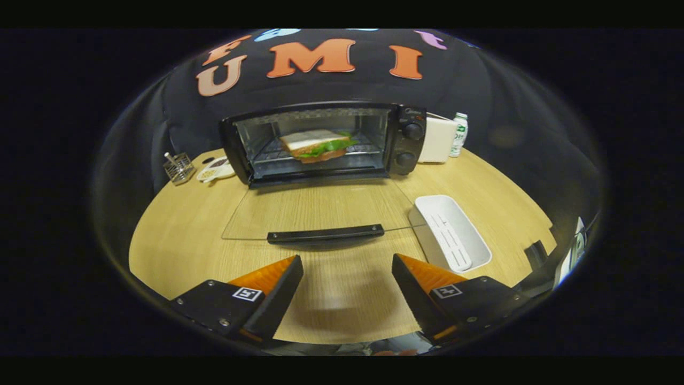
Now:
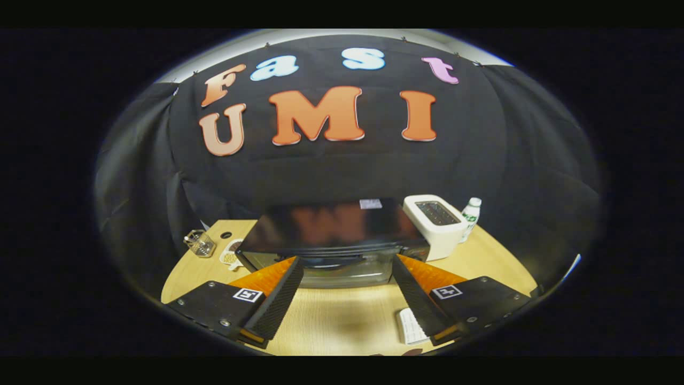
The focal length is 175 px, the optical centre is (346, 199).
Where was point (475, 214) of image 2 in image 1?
[463, 124]
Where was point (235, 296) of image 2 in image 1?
on the gripper
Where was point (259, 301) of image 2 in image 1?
on the gripper
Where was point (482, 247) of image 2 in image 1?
[475, 160]
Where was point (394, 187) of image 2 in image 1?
hidden
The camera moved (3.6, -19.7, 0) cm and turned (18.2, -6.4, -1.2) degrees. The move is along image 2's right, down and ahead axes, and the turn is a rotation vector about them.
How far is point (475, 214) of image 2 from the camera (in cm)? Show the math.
In image 1: (463, 124)
Lens distortion: too large to triangulate
Depth ≈ 46.5 cm
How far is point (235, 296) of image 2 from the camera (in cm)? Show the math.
In image 1: it moves with the camera, so can't triangulate
Depth ≈ 6.7 cm
